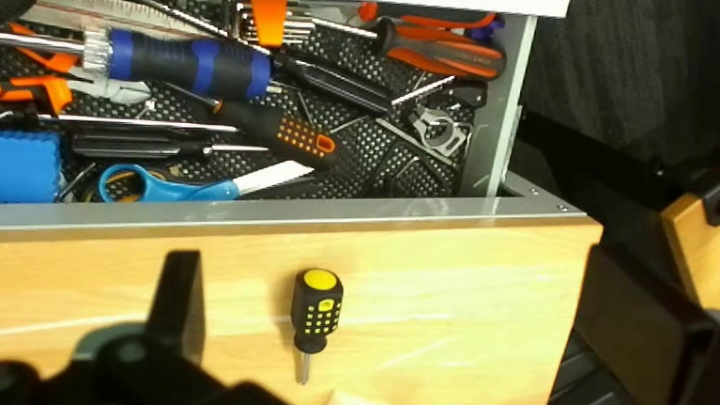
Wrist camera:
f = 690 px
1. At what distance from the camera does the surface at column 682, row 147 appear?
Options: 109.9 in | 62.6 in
62.6 in
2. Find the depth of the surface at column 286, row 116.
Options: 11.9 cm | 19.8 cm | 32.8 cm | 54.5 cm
54.5 cm
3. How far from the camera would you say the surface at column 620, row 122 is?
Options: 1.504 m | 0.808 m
1.504 m
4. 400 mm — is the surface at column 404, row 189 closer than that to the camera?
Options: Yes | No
No
